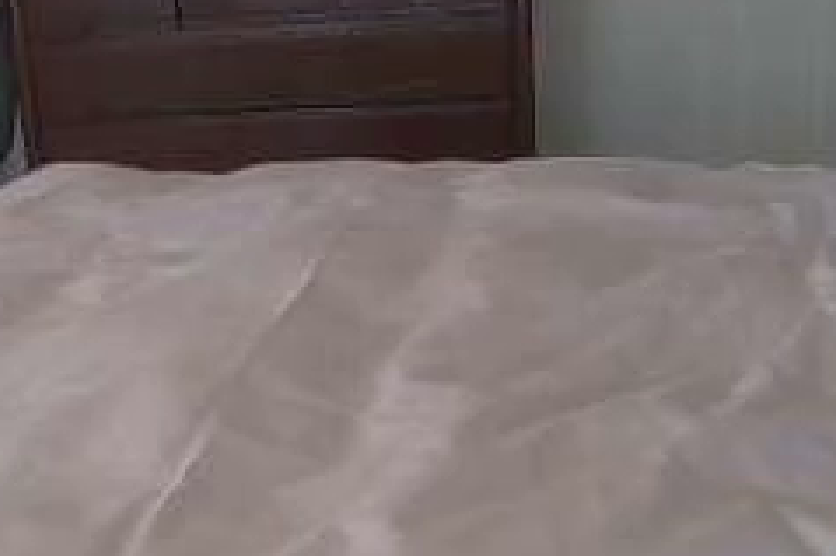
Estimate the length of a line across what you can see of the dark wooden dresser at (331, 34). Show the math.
Actual size: about 112.6 cm
Edge pixels: (18, 46), (529, 27)
Apparent size = sqrt((529 - 18)^2 + (46 - 27)^2) = 511 px
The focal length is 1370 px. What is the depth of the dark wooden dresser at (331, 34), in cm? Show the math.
Depth = focal length * actual size / apparent size = 1370 * 112.6 / 511 = 301.9 cm
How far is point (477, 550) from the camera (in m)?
0.608
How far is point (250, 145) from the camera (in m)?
3.050
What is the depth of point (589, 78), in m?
3.334
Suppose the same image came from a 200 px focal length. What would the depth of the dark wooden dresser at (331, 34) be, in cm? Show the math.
Depth = focal length * actual size / apparent size = 200 * 112.6 / 511 = 44.1 cm
